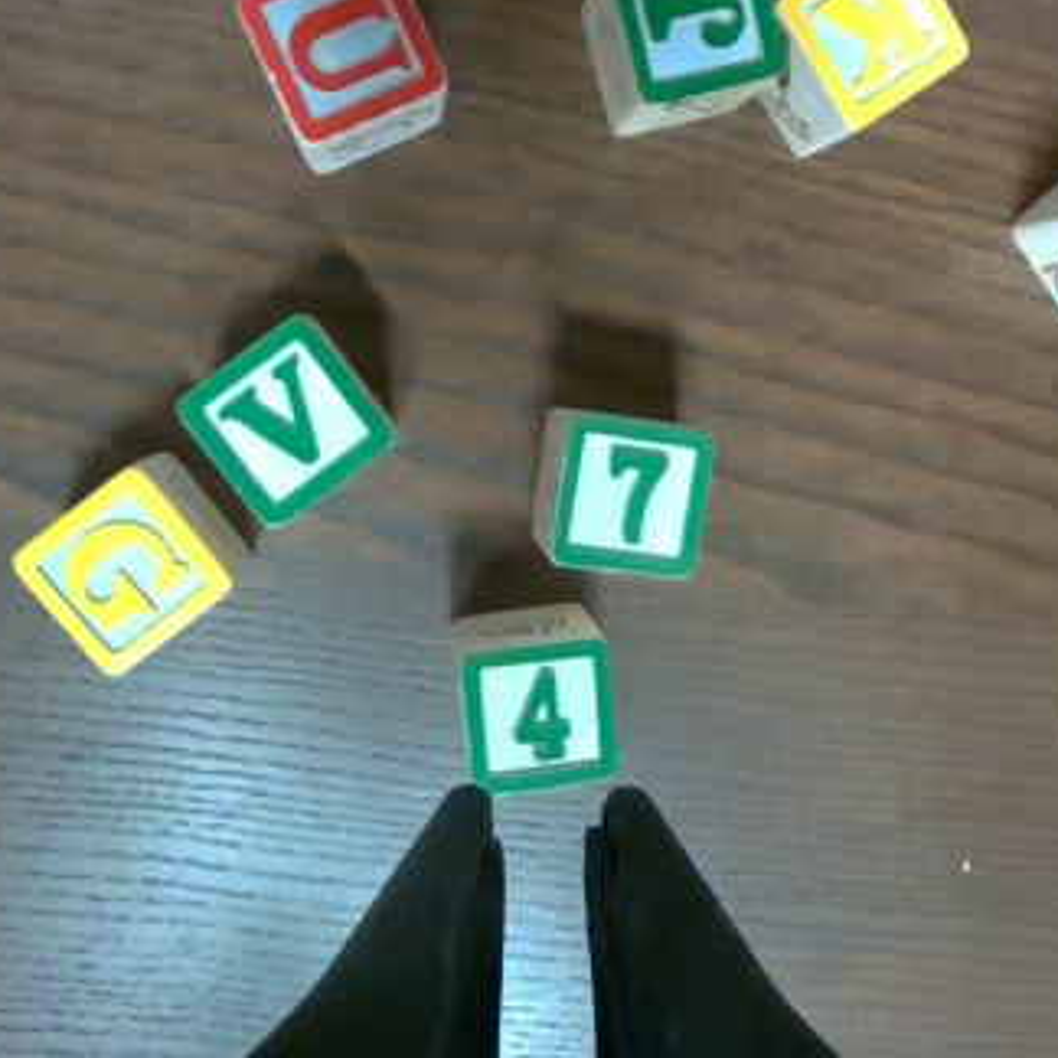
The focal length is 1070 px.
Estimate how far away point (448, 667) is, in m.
0.239
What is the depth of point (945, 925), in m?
0.263
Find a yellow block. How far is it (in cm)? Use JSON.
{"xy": [866, 14], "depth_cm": 20.6}
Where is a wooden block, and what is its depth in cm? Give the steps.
Location: (337, 31)
Edge pixels: (274, 88), (423, 21)
Span in the image = √((423 − 274)² + (88 − 21)²) = 163 px
Physical span ≈ 3.0 cm
Depth = focal length × physical span ÷ span in the image = 1070 × 3.0 ÷ 163 = 19.7 cm
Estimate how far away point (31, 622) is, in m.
0.226
